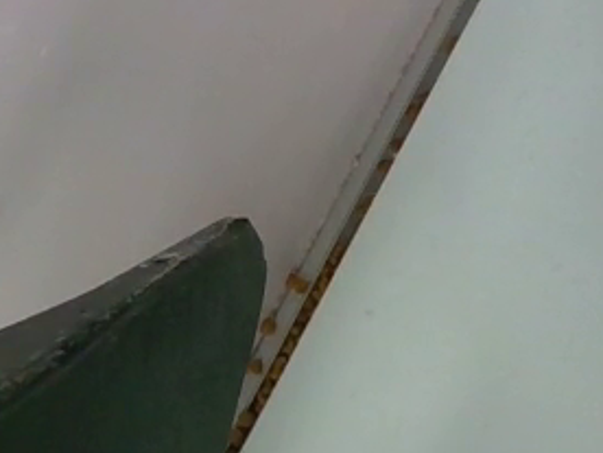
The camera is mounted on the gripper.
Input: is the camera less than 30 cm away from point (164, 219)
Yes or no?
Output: no
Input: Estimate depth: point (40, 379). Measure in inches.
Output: It's 3.7 in away.
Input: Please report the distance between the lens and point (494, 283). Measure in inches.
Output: The camera is 12.9 in from point (494, 283).
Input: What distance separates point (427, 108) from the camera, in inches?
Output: 14.3 in.
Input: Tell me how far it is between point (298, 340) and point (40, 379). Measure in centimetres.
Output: Close to 29.6 cm.
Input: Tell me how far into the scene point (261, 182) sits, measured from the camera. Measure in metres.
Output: It's 0.386 m away.
